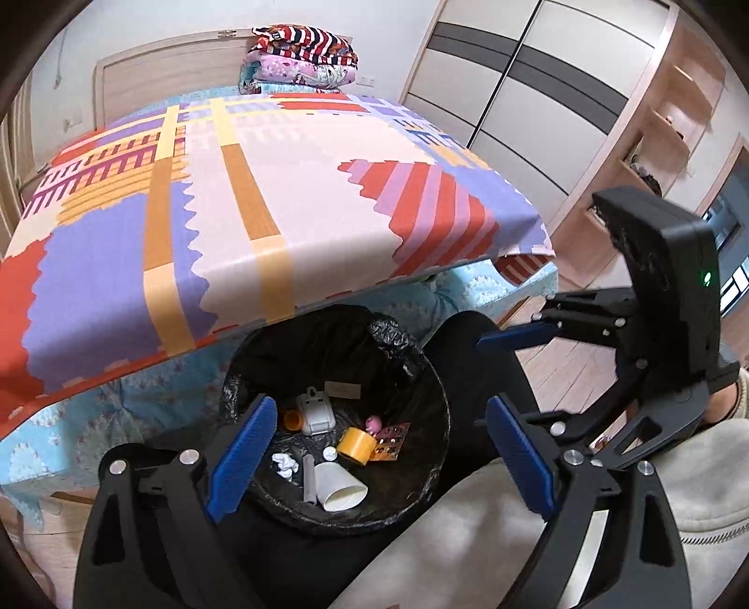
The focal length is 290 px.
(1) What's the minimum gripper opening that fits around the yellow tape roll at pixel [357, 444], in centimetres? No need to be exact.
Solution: 5 cm
